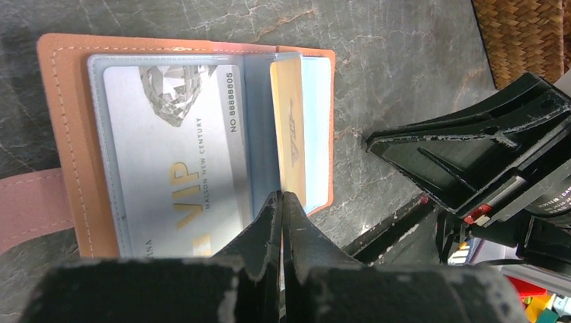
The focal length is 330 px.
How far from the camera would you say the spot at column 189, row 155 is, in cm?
13.1cm.

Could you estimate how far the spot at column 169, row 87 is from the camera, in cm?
About 12.0cm from the camera.

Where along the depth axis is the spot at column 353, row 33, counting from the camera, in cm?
I'd estimate 22.5cm.

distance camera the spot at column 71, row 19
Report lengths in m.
The depth is 0.115m.

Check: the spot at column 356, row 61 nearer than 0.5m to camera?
yes

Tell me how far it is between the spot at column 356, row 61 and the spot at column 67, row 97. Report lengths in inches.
7.2in or so.

